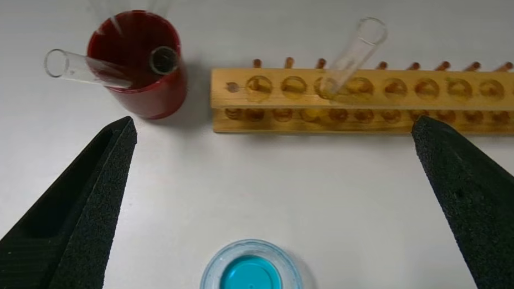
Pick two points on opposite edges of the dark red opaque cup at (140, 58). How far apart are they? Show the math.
Real span ≈ 10.8 cm
Edges: (116, 16), (172, 113)
Span in the image = √((172 − 116)² + (113 − 16)²) = 112 px
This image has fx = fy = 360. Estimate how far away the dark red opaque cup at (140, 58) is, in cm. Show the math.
Depth = focal length × real span ÷ span in the image = 360 × 10.8 ÷ 112 = 34.7 cm
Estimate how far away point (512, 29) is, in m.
0.429
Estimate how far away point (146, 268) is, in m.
0.351
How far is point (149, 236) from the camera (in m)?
0.359
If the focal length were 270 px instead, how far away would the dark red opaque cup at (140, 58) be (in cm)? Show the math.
Depth = focal length × real span ÷ span in the image = 270 × 10.8 ÷ 112 = 26.0 cm
